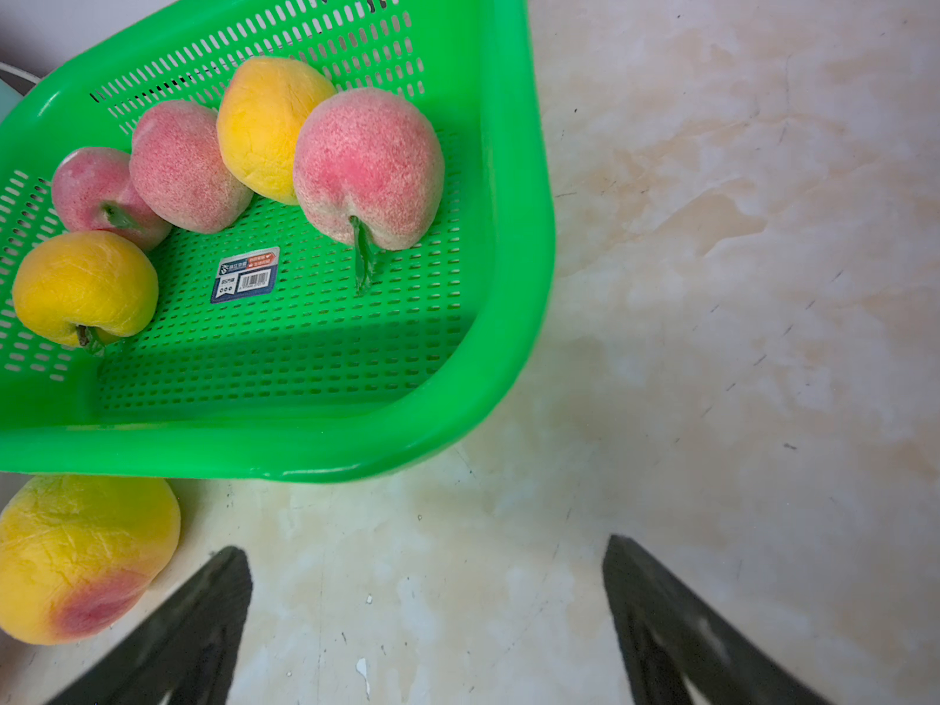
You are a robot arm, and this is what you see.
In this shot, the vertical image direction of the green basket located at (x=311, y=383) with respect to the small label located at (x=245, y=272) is down.
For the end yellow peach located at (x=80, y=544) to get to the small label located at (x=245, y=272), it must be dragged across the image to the right.
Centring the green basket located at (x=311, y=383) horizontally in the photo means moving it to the right.
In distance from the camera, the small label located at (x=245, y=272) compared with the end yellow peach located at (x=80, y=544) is farther.
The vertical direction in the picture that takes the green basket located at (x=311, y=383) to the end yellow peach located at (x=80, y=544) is down.
